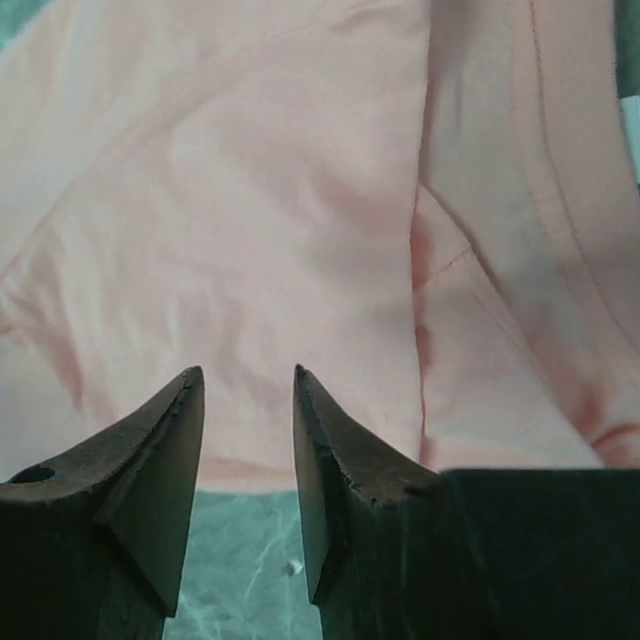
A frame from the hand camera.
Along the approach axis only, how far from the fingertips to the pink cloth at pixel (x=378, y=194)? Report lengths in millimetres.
Measured along the approach axis, the fingertips are short of the pink cloth at pixel (x=378, y=194) by 73 millimetres.
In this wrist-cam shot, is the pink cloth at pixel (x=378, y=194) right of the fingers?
yes
